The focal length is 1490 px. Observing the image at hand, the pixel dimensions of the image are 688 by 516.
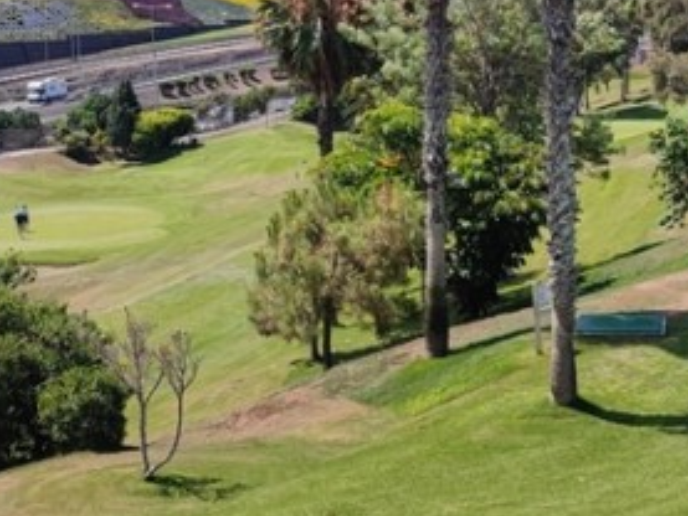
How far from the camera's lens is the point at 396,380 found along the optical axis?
3014 cm

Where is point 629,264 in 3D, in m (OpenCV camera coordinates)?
(7.60, 0.17, 38.99)

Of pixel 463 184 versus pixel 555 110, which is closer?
pixel 555 110

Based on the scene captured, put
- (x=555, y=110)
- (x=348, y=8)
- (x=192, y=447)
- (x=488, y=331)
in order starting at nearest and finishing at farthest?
(x=555, y=110) → (x=192, y=447) → (x=488, y=331) → (x=348, y=8)

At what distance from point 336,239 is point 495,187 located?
436 centimetres

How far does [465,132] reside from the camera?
38056 millimetres

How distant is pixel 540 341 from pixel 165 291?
26.9 metres

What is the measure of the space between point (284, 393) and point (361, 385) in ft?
8.49

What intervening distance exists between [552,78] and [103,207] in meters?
59.7

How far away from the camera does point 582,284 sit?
37267 mm

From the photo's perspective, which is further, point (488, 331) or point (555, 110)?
point (488, 331)

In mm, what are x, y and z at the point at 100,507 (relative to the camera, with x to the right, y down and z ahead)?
(-3513, 3664, 22713)

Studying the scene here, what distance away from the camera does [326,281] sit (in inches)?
1375

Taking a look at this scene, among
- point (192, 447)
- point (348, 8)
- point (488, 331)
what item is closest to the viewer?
point (192, 447)

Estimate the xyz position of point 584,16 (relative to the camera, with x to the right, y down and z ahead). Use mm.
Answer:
(9794, -9871, 59611)

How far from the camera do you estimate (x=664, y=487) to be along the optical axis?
62.1ft

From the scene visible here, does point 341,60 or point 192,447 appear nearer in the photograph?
point 192,447

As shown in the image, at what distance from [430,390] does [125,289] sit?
2989 centimetres

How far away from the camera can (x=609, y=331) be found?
27.6m

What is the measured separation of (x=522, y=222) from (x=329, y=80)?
14.8 m

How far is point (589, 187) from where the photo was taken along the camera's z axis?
186 ft

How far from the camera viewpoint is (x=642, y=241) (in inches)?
1738

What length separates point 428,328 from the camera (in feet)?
102
